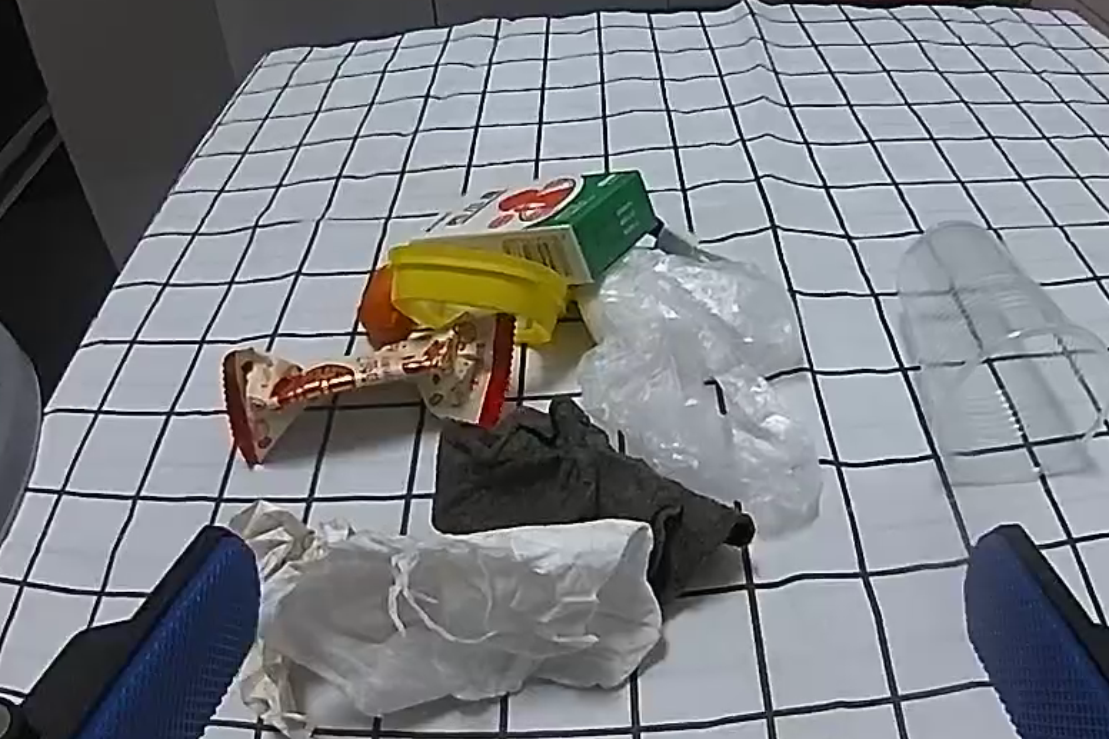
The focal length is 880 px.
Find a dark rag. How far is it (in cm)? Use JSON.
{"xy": [565, 476], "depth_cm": 26.2}
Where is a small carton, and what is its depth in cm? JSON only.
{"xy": [565, 219], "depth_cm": 33.4}
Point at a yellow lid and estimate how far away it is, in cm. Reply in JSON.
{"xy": [472, 283], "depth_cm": 31.7}
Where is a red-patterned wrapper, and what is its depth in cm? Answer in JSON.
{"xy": [345, 376], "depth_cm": 31.1}
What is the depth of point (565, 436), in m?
0.259
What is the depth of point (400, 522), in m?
0.300
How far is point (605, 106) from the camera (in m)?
0.536
